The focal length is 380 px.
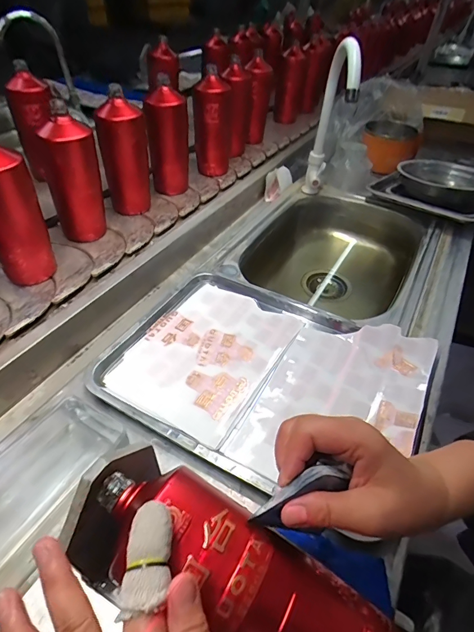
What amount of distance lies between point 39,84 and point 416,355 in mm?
836

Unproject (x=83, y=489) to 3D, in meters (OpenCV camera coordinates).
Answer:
(-0.111, 0.124, 0.270)

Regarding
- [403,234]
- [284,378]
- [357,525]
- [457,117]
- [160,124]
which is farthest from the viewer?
[457,117]

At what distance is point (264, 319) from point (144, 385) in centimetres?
20.8

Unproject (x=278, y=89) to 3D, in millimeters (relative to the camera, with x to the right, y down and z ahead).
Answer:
(130, -709, 1177)

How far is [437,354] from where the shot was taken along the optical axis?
52.0cm

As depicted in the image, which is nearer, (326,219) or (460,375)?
(326,219)

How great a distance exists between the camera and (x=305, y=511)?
24.5 centimetres

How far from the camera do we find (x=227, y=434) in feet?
1.412

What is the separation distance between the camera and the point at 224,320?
1.870 feet

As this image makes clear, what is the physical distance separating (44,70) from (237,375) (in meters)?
1.747

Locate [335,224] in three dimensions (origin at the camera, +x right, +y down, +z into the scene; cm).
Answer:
(25.5, -23.6, 97.1)

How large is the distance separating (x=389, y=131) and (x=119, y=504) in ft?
3.622

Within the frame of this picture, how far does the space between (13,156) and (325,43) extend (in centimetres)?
114.9

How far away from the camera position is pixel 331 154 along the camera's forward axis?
3.026ft

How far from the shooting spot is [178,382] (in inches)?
19.10

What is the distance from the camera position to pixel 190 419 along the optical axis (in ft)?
1.458

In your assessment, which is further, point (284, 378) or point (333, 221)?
point (333, 221)

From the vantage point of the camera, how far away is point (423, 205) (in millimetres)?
829

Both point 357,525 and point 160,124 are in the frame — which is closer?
point 357,525

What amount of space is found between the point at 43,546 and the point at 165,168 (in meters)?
0.735

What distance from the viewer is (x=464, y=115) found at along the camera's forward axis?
1.327 metres

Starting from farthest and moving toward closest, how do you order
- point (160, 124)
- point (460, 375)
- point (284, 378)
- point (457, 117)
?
point (457, 117)
point (460, 375)
point (160, 124)
point (284, 378)
